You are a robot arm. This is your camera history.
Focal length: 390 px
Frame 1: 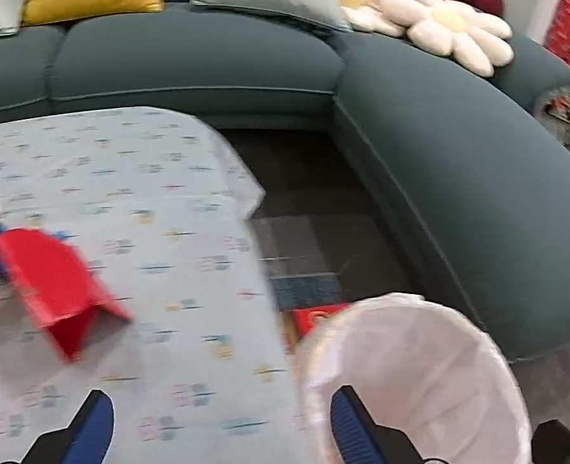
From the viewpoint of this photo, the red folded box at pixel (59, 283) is 202 millimeters away.
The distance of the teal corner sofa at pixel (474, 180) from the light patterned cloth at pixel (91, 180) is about 588 millimeters.
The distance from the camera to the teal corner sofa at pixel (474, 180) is 626 millimeters.
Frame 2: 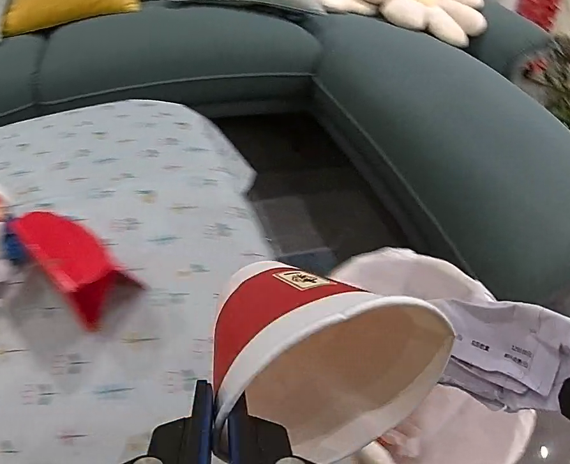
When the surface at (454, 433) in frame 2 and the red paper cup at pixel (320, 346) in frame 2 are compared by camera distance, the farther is the surface at (454, 433) in frame 2.
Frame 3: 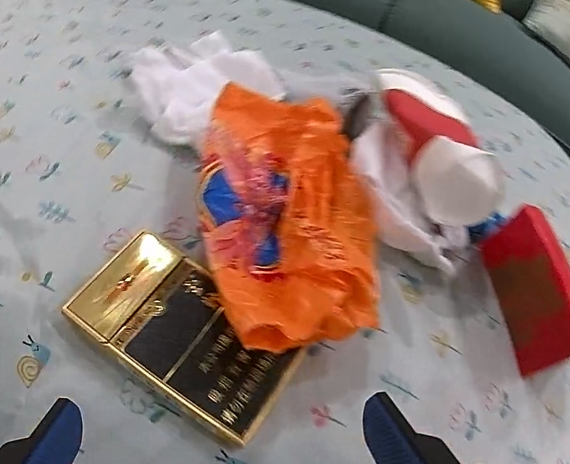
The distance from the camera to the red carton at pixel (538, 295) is 189 millimeters.
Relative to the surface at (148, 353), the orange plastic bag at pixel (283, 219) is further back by 40 millimeters.
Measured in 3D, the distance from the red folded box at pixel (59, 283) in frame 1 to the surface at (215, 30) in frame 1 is 852 millimeters.
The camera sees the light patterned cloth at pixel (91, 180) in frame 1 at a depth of 344 millimeters.
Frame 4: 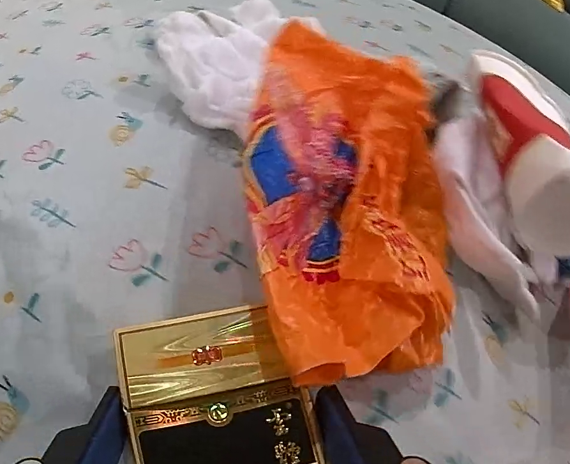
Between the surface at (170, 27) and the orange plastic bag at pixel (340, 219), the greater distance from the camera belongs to the surface at (170, 27).
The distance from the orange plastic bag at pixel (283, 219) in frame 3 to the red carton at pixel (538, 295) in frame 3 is 152 millimeters.
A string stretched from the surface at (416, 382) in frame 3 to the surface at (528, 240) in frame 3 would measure 105 millimeters.
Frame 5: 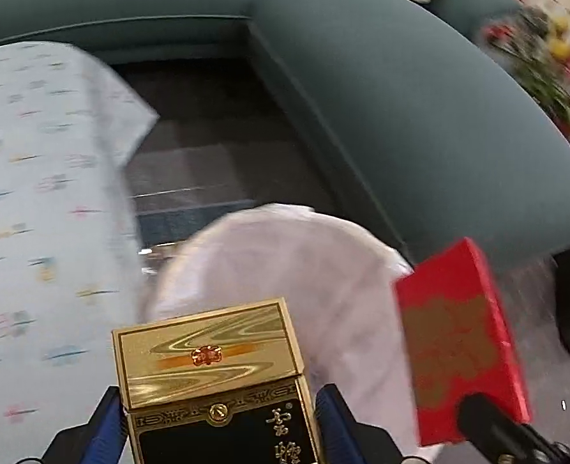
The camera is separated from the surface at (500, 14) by 1110 millimeters.
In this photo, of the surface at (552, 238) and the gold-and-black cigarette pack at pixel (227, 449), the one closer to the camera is the gold-and-black cigarette pack at pixel (227, 449).
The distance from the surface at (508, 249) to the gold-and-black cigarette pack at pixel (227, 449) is 575 millimeters.
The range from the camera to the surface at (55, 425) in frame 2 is 187 millimeters.
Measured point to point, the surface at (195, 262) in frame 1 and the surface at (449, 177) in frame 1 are 513 millimeters apart.
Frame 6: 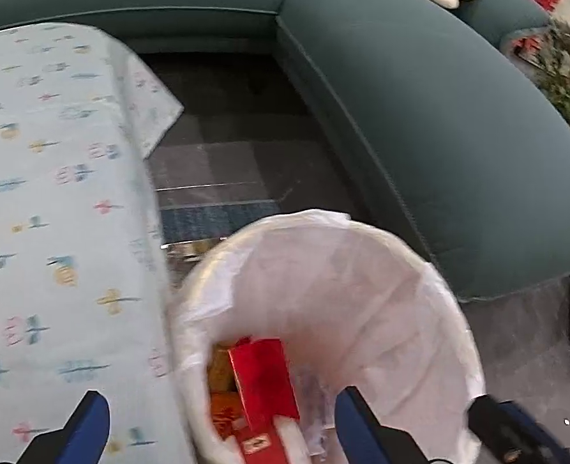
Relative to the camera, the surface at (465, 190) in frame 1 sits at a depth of 620 millimeters.
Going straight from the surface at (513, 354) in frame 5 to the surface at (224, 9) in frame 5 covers 912 millimeters.
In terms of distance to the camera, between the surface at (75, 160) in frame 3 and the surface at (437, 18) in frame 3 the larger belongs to the surface at (437, 18) in frame 3.
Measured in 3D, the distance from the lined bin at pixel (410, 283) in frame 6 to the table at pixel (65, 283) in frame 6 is 277 millimeters.
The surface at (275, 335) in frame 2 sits 101 millimeters from the camera.
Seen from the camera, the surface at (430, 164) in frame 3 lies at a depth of 192 millimeters.
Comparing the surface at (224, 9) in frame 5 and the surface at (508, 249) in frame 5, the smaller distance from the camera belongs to the surface at (508, 249) in frame 5.
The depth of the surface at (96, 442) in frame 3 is 126 millimeters.
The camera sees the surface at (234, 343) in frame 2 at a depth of 113 millimeters.
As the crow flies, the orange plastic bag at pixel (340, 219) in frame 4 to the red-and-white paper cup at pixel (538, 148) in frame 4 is 90 millimeters.
